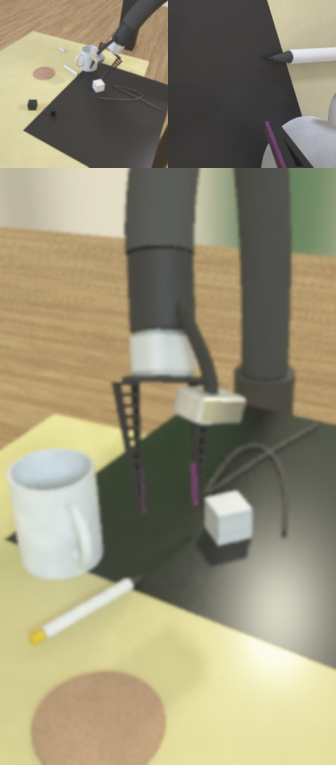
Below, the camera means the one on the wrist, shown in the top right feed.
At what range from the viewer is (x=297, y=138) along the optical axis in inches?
5.94

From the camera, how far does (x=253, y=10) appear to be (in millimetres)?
150

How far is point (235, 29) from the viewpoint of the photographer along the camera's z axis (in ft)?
0.48

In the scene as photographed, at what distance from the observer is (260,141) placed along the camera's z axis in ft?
0.53

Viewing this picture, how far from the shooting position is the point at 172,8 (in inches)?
4.85

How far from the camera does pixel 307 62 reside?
166 mm

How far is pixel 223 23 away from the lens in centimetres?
14.1

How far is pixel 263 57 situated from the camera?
0.16 m

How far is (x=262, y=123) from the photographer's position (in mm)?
162
